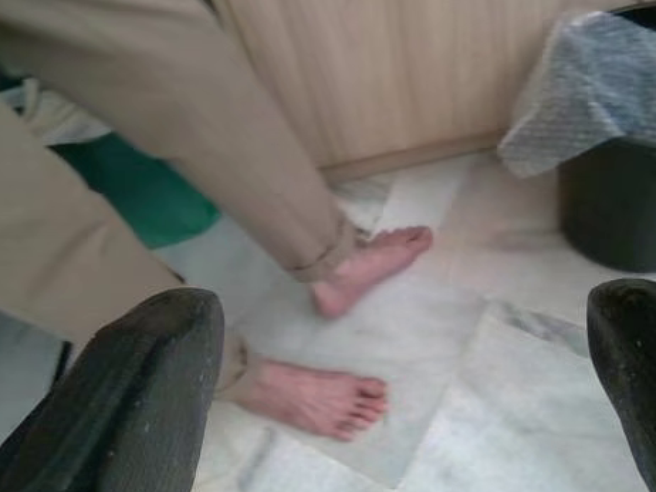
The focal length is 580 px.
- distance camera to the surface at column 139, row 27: 51.4 cm.
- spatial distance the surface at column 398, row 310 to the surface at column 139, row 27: 52.2 cm.
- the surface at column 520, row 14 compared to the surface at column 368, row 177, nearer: The surface at column 520, row 14.
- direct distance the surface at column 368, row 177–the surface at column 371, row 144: 9.0 cm.
